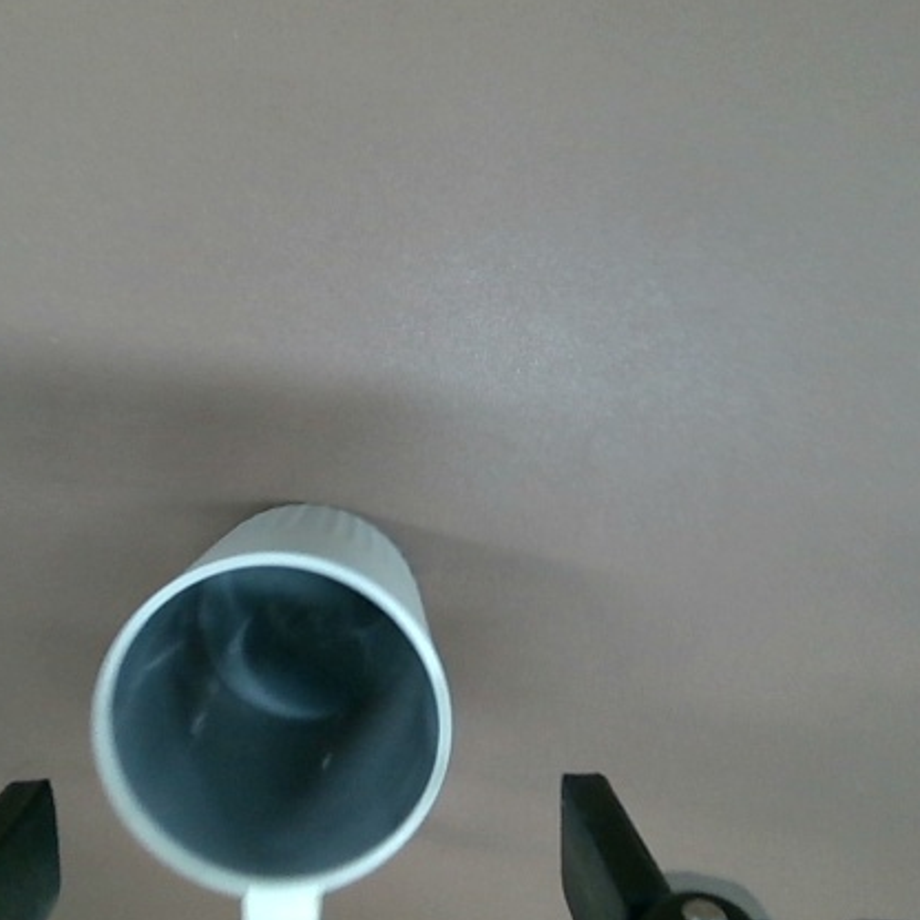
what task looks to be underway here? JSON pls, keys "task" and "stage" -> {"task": "probably picking up the mug", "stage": "jaws open and near it, not grasped yet"}
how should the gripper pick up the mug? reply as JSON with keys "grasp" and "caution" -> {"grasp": "center the jaws over the mug, then close on opposite sides of the body or pinch the rim wall", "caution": "close gently and keep it upright so it doesn't tip or slip"}
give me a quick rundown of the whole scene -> A pale mug with a dark interior stands on a plain grey-brown surface, with its handle pointing toward the bottom edge of the view. Two dark gripper fingers show at the bottom, one at the left corner and one right of the mug. The rest of the surface is bare, with soft shadows and a faint patch of glare.
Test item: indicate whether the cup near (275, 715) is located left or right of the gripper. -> Left.
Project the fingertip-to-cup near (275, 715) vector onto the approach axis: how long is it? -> 10.7 cm.
